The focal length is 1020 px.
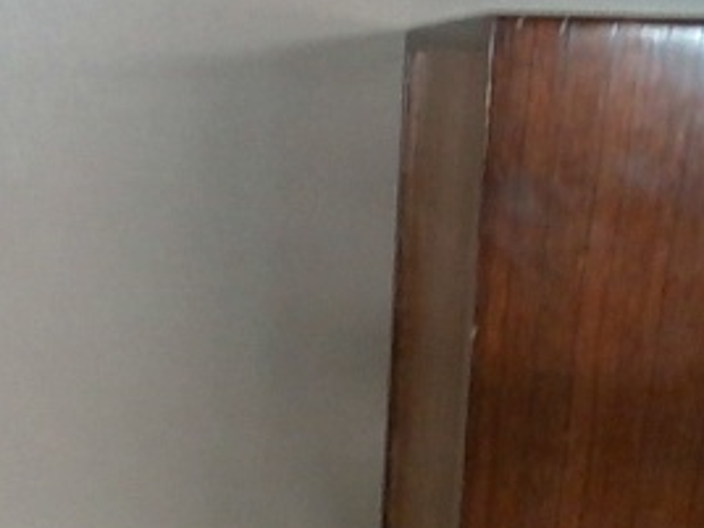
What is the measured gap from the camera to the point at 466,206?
0.40 m

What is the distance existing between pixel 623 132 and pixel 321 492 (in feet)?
1.07

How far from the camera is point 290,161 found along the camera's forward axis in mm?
576

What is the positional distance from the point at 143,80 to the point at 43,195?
0.09 m

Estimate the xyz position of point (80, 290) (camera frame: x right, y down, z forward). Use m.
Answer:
(-0.159, 0.015, 0.580)

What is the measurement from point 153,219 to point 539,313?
0.27 meters

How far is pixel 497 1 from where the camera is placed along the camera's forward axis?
1.869ft

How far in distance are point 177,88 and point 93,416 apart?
20.0 cm

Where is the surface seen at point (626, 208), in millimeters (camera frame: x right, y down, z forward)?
(95, -20, 376)

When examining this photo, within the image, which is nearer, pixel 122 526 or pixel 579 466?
pixel 579 466

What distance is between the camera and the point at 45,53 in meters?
0.55

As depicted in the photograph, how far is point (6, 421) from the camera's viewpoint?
591 millimetres

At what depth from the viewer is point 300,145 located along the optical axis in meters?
0.57

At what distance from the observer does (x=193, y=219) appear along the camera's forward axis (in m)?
0.58

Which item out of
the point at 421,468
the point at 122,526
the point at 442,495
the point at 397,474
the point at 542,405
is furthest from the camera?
the point at 122,526

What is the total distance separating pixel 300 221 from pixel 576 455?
241 mm

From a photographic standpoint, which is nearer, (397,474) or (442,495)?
(442,495)

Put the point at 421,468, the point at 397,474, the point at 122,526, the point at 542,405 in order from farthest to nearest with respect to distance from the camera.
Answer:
the point at 122,526 → the point at 397,474 → the point at 421,468 → the point at 542,405

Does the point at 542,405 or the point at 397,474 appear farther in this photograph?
the point at 397,474

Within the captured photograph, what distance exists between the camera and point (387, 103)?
575 mm

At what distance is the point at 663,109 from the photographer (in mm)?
370

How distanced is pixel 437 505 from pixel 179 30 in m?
0.29

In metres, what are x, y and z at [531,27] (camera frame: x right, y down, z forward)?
(0.061, -0.082, 0.362)
